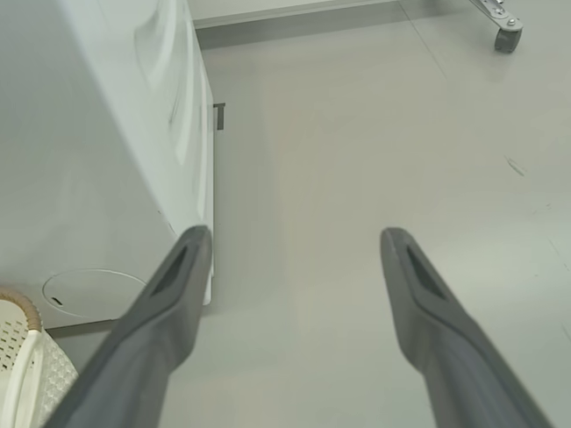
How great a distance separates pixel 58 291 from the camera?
0.418m

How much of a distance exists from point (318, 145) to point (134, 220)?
37.9 cm

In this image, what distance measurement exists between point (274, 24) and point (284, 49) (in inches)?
4.66

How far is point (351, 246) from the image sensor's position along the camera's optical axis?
1.788ft

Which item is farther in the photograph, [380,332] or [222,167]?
[222,167]

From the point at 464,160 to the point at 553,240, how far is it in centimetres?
16.2

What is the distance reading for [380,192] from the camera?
598 millimetres

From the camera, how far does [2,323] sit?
406 mm

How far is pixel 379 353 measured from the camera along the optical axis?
45.6 centimetres

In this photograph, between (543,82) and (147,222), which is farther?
(543,82)

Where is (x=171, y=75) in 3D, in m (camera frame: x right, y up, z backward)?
(-0.119, 0.143, -0.441)

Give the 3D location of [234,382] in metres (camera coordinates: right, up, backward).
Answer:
(-0.053, -0.174, -0.449)

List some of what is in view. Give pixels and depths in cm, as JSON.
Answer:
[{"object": "washing machine", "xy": [52, 78], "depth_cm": 25.0}]

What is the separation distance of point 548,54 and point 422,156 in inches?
14.67

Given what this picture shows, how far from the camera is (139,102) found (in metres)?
0.323

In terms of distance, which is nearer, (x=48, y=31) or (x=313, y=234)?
(x=48, y=31)

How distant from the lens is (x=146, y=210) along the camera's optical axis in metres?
0.349

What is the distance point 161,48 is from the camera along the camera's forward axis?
414 millimetres
